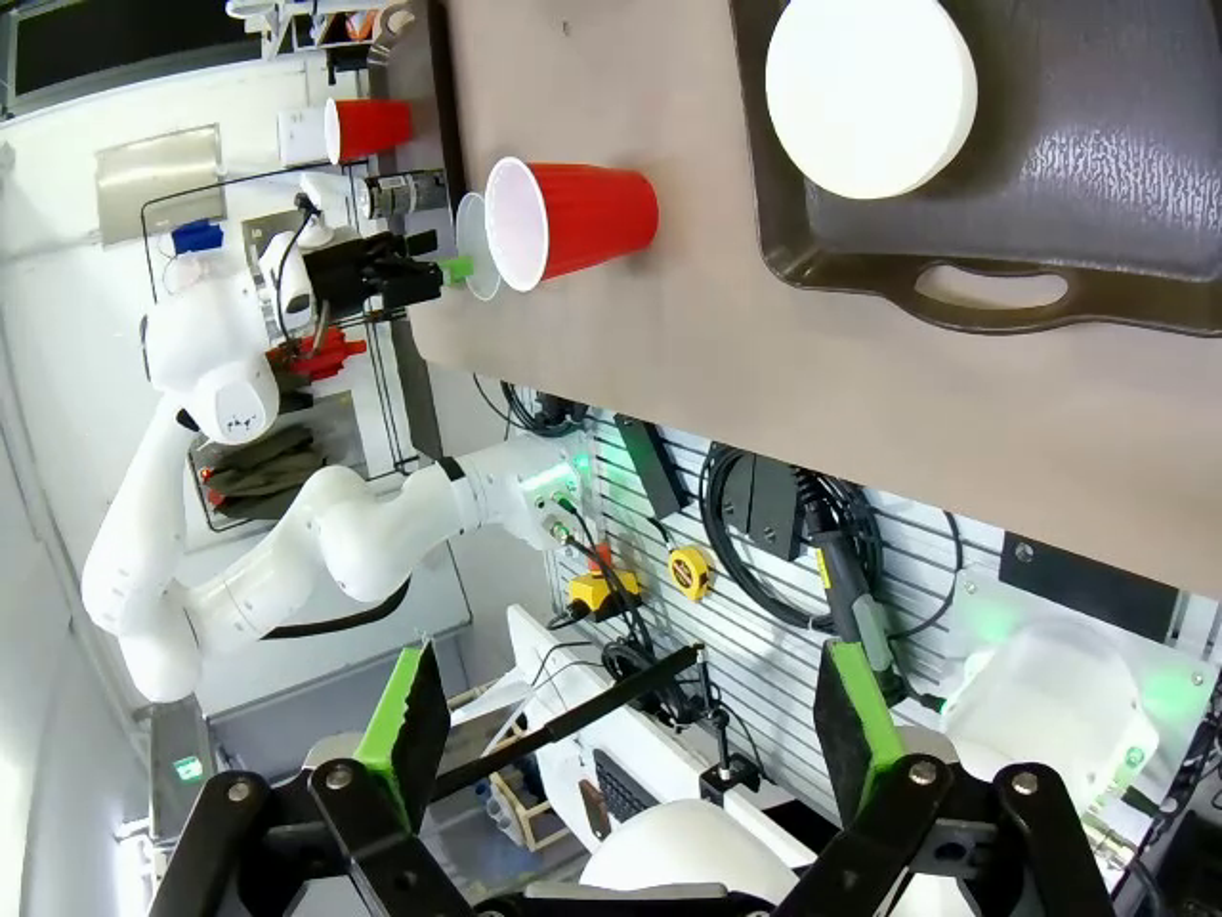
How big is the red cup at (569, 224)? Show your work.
True span ≈ 12.9 cm
Endpoints: (487, 224), (657, 224)
Span in the image = 657 - 487 = 170 px
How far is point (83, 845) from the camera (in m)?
2.307
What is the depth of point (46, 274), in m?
2.660
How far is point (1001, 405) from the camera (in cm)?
31.9
